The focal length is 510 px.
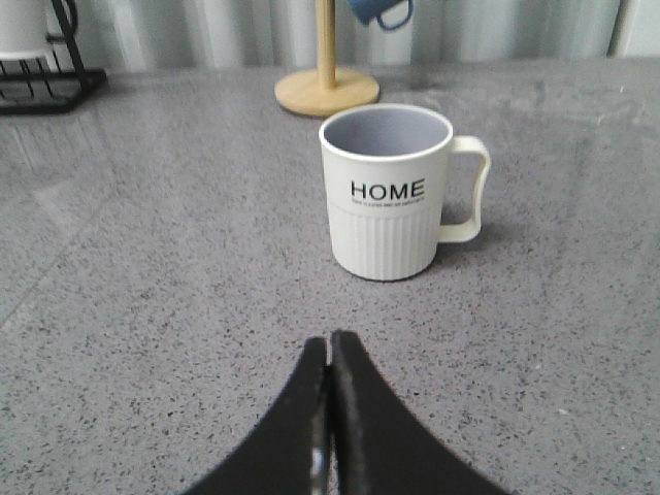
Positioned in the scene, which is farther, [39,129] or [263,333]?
[39,129]

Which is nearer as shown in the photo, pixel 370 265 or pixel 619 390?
pixel 619 390

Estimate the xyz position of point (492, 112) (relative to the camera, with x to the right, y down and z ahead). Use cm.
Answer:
(18.2, -13.5, 56.1)

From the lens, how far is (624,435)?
0.249 meters

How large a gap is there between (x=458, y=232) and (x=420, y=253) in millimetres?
45

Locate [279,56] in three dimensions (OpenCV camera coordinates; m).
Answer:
(-0.070, -0.266, 0.755)

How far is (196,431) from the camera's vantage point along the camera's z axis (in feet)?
0.858

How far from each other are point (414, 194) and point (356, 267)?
0.071m

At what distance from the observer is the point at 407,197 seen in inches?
11.95

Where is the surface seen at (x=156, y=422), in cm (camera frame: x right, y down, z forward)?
(-8.9, 9.7, 26.7)

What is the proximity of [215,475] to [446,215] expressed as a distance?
36.4cm

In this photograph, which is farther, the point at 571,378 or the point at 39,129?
the point at 39,129

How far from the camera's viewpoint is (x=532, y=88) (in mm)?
613

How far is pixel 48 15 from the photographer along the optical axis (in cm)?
60.7

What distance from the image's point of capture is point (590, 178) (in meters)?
0.439

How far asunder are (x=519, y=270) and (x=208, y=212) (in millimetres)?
247

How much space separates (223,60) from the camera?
751 millimetres

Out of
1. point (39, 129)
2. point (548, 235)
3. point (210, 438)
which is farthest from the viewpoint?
point (39, 129)

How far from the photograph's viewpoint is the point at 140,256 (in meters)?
0.382

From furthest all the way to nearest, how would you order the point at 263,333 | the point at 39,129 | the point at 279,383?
the point at 39,129, the point at 263,333, the point at 279,383

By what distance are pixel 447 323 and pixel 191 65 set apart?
0.621 meters

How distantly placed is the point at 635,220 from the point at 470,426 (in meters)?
0.236

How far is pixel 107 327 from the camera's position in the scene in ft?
1.064
